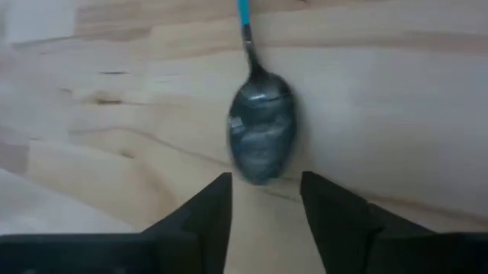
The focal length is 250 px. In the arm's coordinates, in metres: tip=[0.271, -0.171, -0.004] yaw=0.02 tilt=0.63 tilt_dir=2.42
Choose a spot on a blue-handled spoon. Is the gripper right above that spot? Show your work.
Blue-handled spoon: pixel (260, 137)
Going straight down, the gripper lands at: (268, 180)
Offset right in the picture ~ -0.002 m
Offset up in the picture ~ 0.019 m
Picture right, in the arm's axes = (cos(yaw), sin(yaw)) = (cos(0.02), sin(0.02)) = (1.000, 0.020)
Picture up, in the arm's axes = (-sin(yaw), cos(yaw)) = (-0.020, 1.000)
Move = offset right * picture right + offset up * picture up = -0.002 * (1.000, 0.020) + 0.019 * (-0.020, 1.000) = (-0.002, 0.019) m
Goal = tip + move = (0.271, -0.171) + (-0.002, 0.019) = (0.269, -0.152) m
Distance to move = sqrt((-0.002)**2 + 0.019**2) = 0.019 m
Lined up (within 0.02 m)? 0.019 < 0.02, so yes
